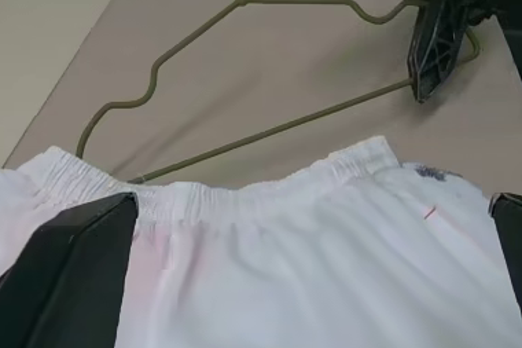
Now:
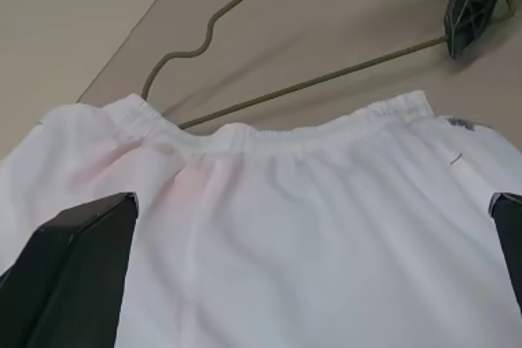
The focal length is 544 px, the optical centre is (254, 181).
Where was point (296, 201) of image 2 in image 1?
[264, 272]
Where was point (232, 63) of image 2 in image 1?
[174, 113]
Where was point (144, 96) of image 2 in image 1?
[80, 155]
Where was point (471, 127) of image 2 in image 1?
[442, 177]
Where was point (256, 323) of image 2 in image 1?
out of view
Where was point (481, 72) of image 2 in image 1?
[440, 109]
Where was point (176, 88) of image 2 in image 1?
[114, 144]
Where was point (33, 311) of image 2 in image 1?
on the gripper
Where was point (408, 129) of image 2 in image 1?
[377, 180]
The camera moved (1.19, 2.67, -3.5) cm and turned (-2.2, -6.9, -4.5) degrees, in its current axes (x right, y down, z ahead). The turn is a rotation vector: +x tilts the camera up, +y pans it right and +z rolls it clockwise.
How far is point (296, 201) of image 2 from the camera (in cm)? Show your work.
In image 1: (264, 272)
Lens distortion: small
With the camera's turn undone = (264, 272) rotated by (2.2, 6.9, 4.5) degrees = (323, 254)
Disparity in y = 254 - 201 = 53 px
Pixels from centre = 254 - 181 = 73 px
Depth = (focal length * move down - pixels from centre * move ahead) / disparity = (544 * 2.67 - 73 * (-3.5)) / 53 = (1452.48 - (-255.5)) / 53 = 1707.98 / 53 = 32.2 cm
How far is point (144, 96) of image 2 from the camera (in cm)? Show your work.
In image 1: (80, 155)
Lens distortion: small
With the camera's turn undone = (80, 155) rotated by (2.2, 6.9, 4.5) degrees = (153, 124)
Disparity in y = 124 - 96 = 28 px
Pixels from centre = 124 - 181 = -57 px
Depth = (focal length * move down - pixels from centre * move ahead) / disparity = (544 * 2.67 - (-57) * (-3.5)) / 28 = (1452.48 - 199.5) / 28 = 1252.98 / 28 = 44.7 cm
